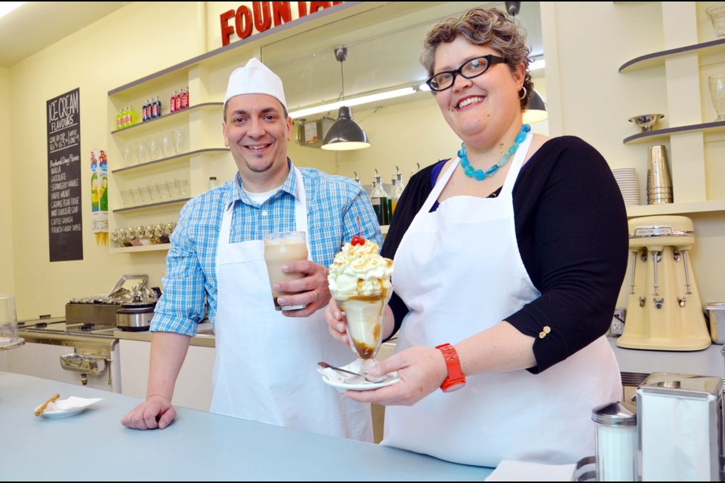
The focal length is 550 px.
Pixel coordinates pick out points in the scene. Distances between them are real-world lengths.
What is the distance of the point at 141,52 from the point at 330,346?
4043mm

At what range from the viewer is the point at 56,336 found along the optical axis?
3789 millimetres

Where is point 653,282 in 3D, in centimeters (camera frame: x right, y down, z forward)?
(120, 17, 228)

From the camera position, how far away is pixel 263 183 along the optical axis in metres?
1.86

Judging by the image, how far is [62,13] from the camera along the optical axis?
490cm

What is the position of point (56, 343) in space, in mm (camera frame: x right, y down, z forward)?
(-2112, 706, 3812)

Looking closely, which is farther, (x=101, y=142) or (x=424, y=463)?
(x=101, y=142)

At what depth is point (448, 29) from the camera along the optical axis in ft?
4.02

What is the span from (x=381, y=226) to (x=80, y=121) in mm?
3571

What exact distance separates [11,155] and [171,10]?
9.74ft

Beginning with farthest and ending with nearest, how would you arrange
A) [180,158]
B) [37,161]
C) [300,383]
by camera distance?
[37,161], [180,158], [300,383]

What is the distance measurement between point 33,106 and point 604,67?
5.67m

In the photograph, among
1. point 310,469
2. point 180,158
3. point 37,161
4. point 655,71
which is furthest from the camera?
point 37,161

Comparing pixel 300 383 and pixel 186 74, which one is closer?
pixel 300 383

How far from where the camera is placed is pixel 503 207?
45.5 inches

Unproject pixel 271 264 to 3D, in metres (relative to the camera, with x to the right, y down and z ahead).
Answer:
(-0.21, 0.05, 1.26)

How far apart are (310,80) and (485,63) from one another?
2.88 m

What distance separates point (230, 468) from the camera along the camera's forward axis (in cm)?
96

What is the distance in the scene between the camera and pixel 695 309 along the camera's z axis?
2223 millimetres

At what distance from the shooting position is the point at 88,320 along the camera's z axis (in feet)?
13.4

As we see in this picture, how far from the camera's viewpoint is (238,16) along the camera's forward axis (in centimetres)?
398

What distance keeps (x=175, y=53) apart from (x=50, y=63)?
205cm

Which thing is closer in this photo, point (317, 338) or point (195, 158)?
point (317, 338)
